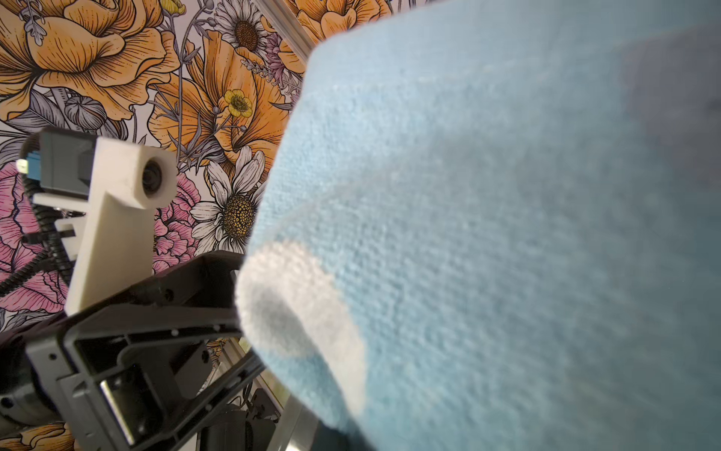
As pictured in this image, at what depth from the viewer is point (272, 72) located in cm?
62.3

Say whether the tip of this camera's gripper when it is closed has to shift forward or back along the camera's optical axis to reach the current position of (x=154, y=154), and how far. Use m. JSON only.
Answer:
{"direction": "forward", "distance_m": 0.046}

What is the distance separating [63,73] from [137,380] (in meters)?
0.571

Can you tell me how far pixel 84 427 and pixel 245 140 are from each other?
1.967 ft

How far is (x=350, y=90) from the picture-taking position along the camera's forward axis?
0.212ft

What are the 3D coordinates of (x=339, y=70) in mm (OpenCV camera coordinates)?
(-4, -41, 68)

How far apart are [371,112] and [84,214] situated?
16.4 cm

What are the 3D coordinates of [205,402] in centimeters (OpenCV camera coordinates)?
(-7.1, 7.4, 12.1)

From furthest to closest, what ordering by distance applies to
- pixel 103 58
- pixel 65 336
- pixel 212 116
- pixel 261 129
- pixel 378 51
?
pixel 261 129 > pixel 212 116 > pixel 103 58 > pixel 65 336 > pixel 378 51

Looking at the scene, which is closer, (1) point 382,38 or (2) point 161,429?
(1) point 382,38

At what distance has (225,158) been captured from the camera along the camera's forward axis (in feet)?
1.935

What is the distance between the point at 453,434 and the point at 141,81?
2.198 ft

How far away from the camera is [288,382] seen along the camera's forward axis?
7.9 cm

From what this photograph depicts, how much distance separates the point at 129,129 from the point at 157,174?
1.563ft

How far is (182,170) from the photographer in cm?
54.1

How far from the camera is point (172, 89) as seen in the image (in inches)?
19.84

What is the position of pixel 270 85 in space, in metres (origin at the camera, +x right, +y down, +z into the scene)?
(-0.206, -0.346, 0.625)

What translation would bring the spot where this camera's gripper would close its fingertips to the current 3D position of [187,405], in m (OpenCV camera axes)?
(-0.081, 0.025, 0.026)

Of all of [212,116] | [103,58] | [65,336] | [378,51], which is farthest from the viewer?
[212,116]

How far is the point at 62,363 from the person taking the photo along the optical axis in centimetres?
10.3

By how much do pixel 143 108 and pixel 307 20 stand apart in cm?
39.7

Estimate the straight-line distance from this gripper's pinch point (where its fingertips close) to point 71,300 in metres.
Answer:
0.143

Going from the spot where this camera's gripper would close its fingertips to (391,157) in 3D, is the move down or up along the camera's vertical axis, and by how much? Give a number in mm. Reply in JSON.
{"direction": "up", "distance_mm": 67}

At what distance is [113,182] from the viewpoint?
128 millimetres

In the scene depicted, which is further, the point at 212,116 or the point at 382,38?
the point at 212,116

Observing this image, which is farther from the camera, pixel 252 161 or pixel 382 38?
pixel 252 161

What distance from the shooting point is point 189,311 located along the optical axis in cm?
12.0
